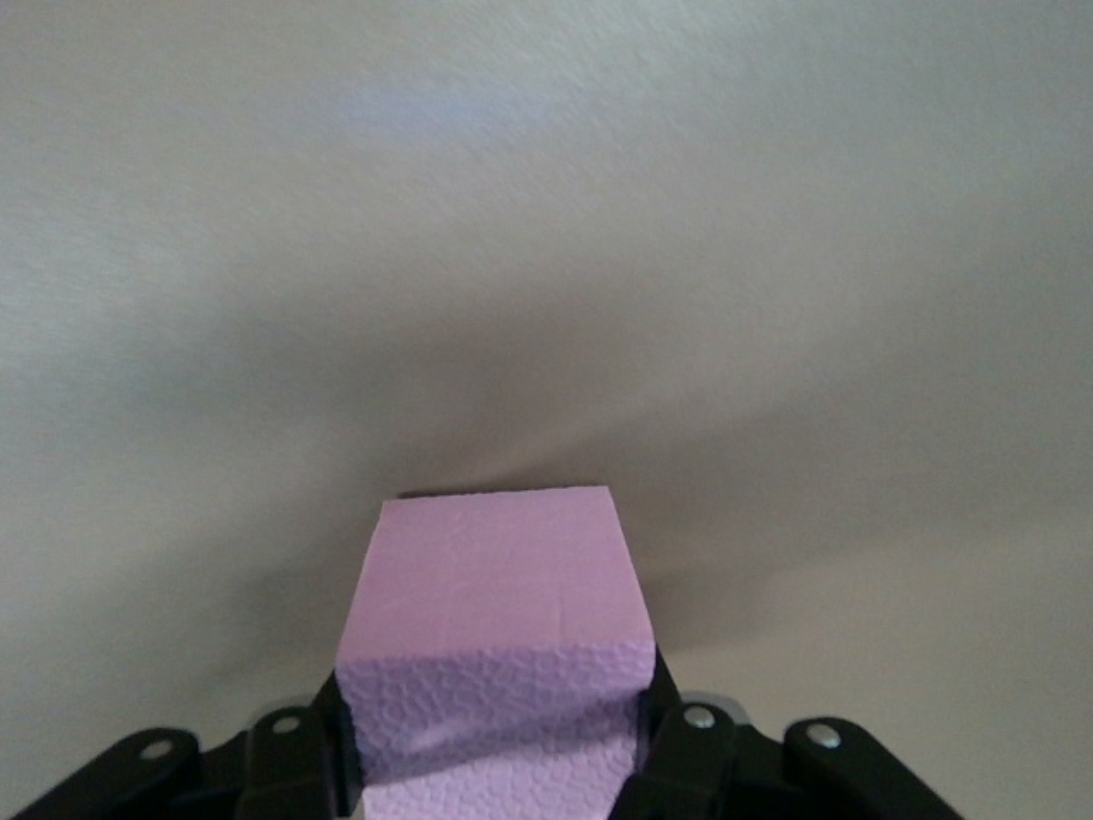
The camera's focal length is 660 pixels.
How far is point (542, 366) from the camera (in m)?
0.164
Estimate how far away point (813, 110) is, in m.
0.147
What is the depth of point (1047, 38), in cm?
14.4
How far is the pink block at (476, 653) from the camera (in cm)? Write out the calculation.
True size ≈ 5.6 cm
Opposite edges: (339, 653), (653, 653)
Size in pixels = 653 − 339 = 314 px
Depth = focal length × true size / size in pixels = 660 × 5.6 / 314 = 11.8 cm
